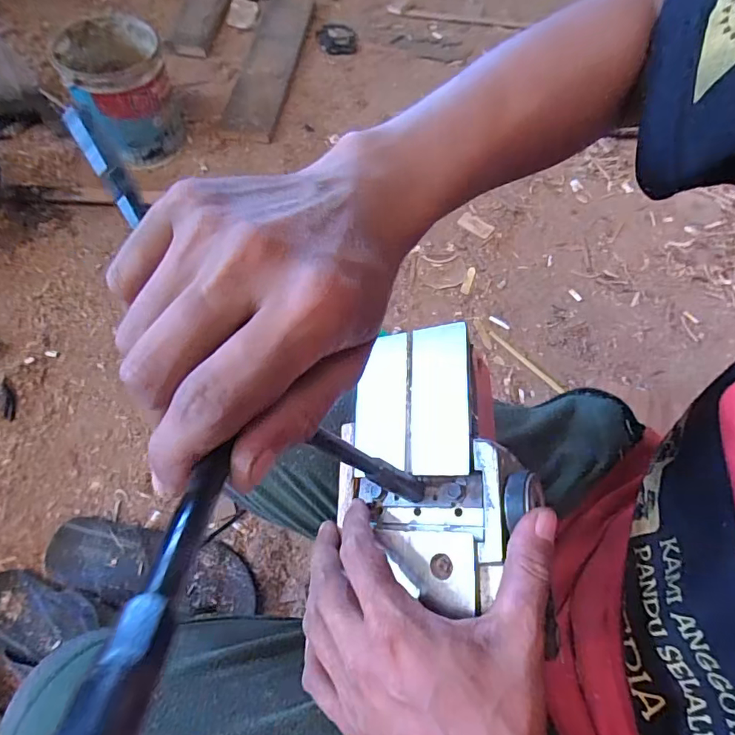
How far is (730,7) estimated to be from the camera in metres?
0.234

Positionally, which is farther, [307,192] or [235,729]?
[235,729]

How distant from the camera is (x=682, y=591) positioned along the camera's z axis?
0.236 metres

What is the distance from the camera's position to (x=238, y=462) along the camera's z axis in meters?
0.145

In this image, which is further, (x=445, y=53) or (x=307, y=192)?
(x=445, y=53)

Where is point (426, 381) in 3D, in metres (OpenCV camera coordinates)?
(0.036, 0.009, 0.297)

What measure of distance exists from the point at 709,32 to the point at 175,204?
10.48 inches

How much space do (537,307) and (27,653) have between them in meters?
0.911

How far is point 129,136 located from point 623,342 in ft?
3.364

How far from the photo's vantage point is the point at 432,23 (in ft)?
4.584

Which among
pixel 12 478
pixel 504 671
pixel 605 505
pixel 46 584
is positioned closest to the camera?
pixel 504 671

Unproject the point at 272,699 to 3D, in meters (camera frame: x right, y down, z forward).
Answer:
(-0.056, 0.195, 0.285)

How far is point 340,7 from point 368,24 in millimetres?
112

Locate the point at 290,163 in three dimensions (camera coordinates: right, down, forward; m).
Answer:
(-0.169, -0.449, 1.078)

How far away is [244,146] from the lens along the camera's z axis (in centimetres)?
107.0

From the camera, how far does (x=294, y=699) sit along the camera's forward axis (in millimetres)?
288

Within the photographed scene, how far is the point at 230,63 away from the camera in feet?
4.022

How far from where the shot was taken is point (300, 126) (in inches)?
44.16

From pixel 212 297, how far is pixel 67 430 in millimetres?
737

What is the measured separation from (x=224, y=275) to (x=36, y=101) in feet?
4.273

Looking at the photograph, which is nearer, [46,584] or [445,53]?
[46,584]

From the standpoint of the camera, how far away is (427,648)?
0.211 metres

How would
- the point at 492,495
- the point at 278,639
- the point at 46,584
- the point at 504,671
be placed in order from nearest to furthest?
the point at 504,671, the point at 492,495, the point at 278,639, the point at 46,584
